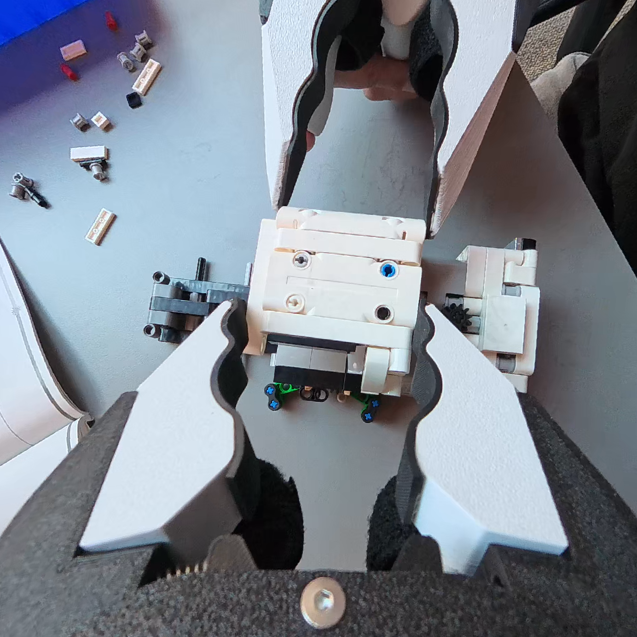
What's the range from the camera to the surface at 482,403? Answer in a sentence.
As far as I can tell, the surface at 482,403 is 8.6 centimetres from the camera.

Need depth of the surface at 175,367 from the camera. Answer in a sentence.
The distance between the lens and the surface at 175,367 is 10.1 centimetres.

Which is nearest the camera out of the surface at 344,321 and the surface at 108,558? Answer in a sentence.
Of the surface at 344,321 and the surface at 108,558, the one in front from the camera's view is the surface at 108,558.

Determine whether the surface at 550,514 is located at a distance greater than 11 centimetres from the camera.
no

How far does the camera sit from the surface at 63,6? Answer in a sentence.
The surface at 63,6 is at a depth of 28.3 centimetres.

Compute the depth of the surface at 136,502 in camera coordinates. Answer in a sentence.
The depth of the surface at 136,502 is 6.5 centimetres.

